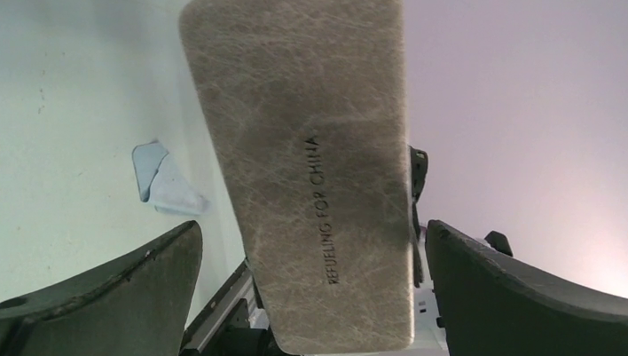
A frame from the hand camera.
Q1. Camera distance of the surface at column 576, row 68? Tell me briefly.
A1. The surface at column 576, row 68 sits about 69.4 cm away.

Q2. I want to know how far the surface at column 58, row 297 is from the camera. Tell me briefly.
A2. I'd say 7.6 cm.

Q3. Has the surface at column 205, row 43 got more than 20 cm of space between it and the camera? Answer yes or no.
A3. No

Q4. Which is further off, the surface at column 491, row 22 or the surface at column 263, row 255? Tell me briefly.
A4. The surface at column 491, row 22, it's more distant.

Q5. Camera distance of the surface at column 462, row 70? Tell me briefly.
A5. It's about 72.9 cm away.

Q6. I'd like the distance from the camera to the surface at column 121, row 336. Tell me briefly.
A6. 8.7 cm.

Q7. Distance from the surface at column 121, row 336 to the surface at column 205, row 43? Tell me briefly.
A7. Approximately 8.1 cm.

